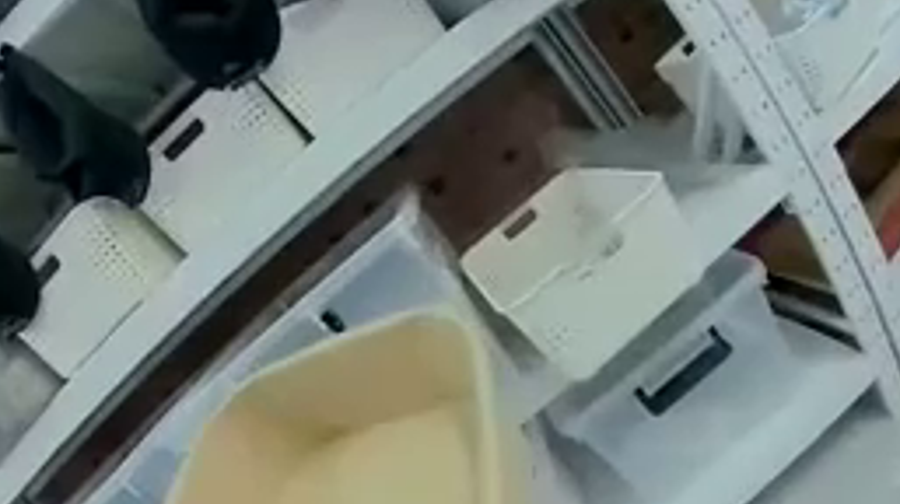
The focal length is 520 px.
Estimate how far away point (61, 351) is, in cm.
60.8
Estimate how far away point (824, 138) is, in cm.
73.2
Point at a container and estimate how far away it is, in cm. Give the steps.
Pixel: (597, 253)
Opposite edges: (516, 326), (667, 190)
Span in pixels = sqrt((667 - 516)^2 + (326 - 190)^2) = 203 px
True span ≈ 23.4 cm
Depth = focal length * true span / span in pixels = 520 * 23.4 / 203 = 59.9 cm
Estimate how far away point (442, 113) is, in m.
1.257
